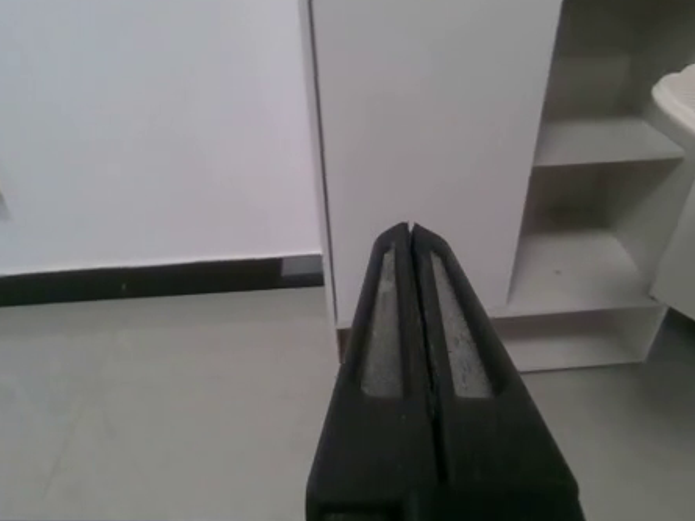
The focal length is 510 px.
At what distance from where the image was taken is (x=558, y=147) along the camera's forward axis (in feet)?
2.366

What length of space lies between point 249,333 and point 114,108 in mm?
447

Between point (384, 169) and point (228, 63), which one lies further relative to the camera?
point (228, 63)

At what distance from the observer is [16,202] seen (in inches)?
36.13

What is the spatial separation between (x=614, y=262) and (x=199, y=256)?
2.508 ft

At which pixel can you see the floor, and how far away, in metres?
(103, 398), 0.868 metres

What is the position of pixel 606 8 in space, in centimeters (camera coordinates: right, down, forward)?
(40.5, -39.5, 77.3)

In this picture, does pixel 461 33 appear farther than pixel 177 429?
No

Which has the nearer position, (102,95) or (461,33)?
(461,33)

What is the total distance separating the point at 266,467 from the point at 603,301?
58.6 centimetres

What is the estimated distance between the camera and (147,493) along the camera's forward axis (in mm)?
744

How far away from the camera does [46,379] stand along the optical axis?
2.949ft

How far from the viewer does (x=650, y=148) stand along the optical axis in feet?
2.329

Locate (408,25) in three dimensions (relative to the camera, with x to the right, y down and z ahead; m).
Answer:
(0.063, -0.245, 0.525)

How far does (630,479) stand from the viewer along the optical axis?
72.4 centimetres

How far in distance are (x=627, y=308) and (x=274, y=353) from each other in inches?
23.58

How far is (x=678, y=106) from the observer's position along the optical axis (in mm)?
389

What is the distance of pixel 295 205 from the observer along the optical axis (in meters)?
0.952
